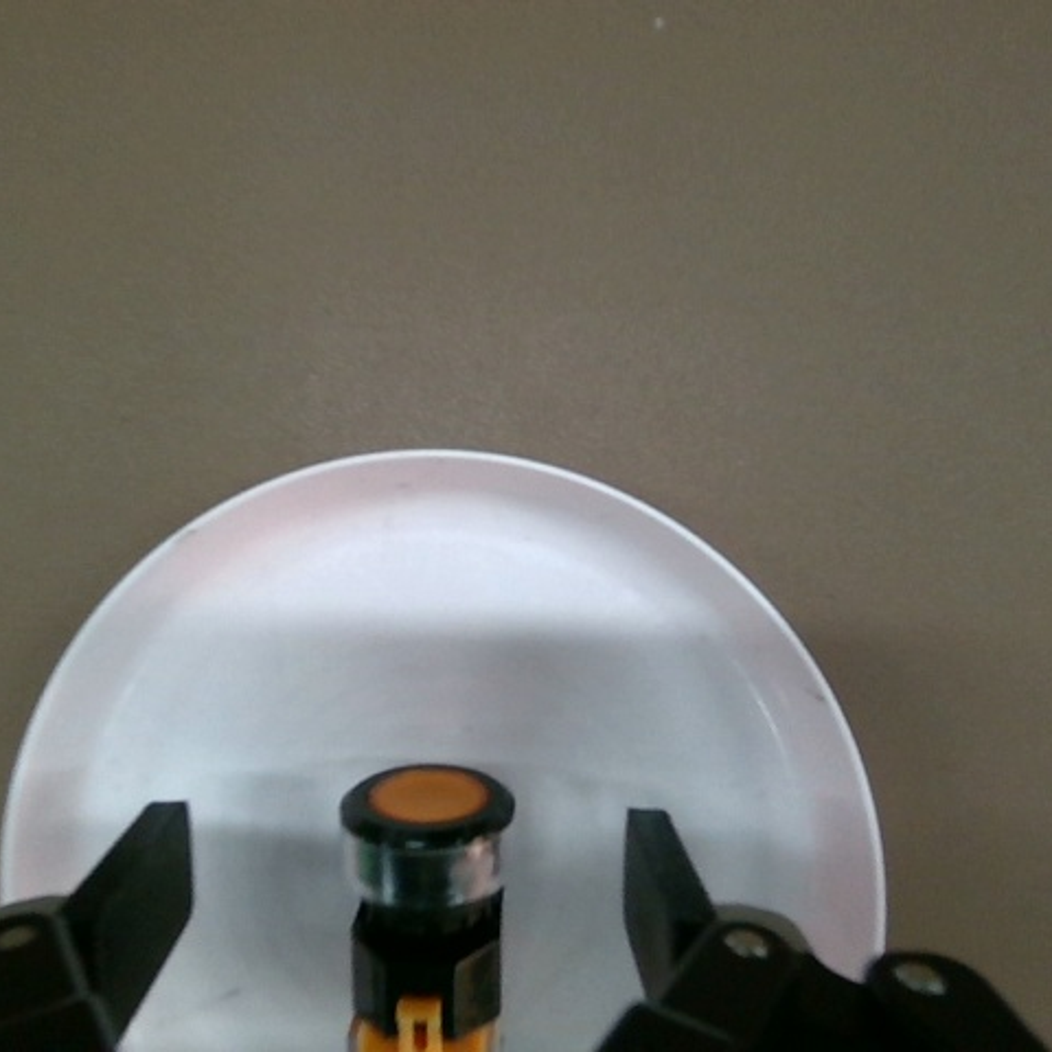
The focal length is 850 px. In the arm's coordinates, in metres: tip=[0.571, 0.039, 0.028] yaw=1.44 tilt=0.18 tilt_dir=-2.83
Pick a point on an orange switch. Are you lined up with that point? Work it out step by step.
Orange switch: pixel (426, 842)
Spot straight below the gripper: (414, 838)
Gap right in the image ≈ 0.003 m
Gap up in the image ≈ 0.001 m
Image right, in the arm's axes = (cos(yaw), sin(yaw)) = (cos(1.44), sin(1.44)) = (0.130, 0.991)
Image up, in the arm's axes = (-sin(yaw), cos(yaw)) = (-0.991, 0.130)
Move = gap right × image right + gap up × image up = 0.003 × (0.130, 0.991) + 0.001 × (-0.991, 0.130) = (-0.001, 0.003) m
Goal = tip + move = (0.571, 0.039) + (-0.001, 0.003) = (0.570, 0.042) m
Length of the move = √((-0.001)² + 0.003²) = 0.003 m
Lined up (within 0.02 m)? 0.003 < 0.02, so yes
